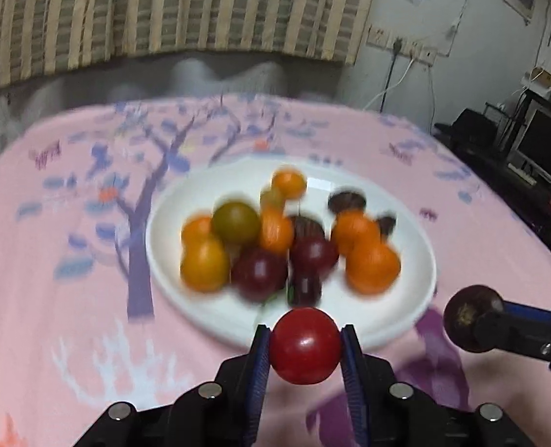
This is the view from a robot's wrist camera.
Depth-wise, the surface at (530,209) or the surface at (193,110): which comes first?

surface at (193,110)

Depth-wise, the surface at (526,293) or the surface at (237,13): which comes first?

surface at (526,293)

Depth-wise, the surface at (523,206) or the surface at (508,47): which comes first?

surface at (523,206)

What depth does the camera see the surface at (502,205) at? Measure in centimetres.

41.3

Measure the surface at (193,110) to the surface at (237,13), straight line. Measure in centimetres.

49.2

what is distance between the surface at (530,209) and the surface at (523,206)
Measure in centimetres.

3.2

